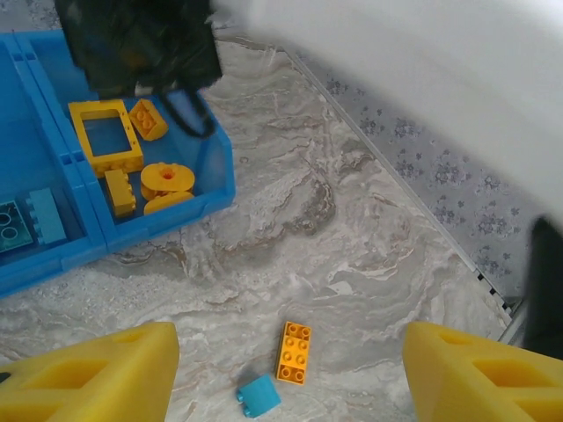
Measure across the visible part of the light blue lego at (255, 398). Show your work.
Real size ≈ 3.5 cm
Edges: (244, 404), (275, 388)
Size in pixels = √((275 - 244)² + (404 - 388)²) = 35 px
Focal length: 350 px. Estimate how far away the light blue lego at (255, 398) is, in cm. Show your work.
Distance from the camera = focal length × real size / size in pixels = 350 × 3.5 / 35 = 35.0 cm
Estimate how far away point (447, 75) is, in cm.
10.8
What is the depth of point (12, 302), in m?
0.34
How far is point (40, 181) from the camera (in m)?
0.40
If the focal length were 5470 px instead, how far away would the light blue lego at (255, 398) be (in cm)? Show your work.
Distance from the camera = focal length × real size / size in pixels = 5470 × 3.5 / 35 = 547.0 cm
